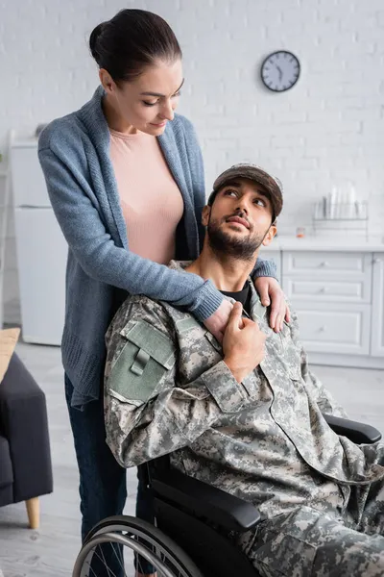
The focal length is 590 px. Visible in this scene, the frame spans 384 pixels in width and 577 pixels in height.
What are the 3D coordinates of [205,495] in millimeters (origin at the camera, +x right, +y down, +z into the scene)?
(28, 415, 1188)

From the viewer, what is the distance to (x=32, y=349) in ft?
14.6

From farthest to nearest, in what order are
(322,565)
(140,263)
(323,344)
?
1. (323,344)
2. (140,263)
3. (322,565)

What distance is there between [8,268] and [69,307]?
3.74 metres

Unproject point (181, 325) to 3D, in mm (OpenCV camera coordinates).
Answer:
(-23, 85, 1362)

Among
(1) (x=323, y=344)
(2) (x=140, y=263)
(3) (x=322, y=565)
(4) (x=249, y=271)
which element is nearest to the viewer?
(3) (x=322, y=565)

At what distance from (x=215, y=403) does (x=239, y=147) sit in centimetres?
335

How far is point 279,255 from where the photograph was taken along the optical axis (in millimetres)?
3855

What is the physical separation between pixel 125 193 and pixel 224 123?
3120 mm

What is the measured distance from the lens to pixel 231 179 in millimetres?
1521

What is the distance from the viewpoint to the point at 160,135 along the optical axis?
58.2 inches

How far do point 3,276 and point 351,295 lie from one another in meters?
2.85

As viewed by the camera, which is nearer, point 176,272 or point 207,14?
point 176,272

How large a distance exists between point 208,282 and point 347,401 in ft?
7.42

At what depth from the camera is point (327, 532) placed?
1.14 meters

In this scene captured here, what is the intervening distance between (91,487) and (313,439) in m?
0.58

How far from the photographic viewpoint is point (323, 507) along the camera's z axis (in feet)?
4.43

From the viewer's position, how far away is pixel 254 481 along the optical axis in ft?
4.34

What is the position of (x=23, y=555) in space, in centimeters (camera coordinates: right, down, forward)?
(-60, 94, 210)

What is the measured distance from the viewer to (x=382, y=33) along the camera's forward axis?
3936 mm

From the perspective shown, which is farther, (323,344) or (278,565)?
(323,344)

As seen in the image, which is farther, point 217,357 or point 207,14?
point 207,14

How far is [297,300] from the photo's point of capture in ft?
12.8
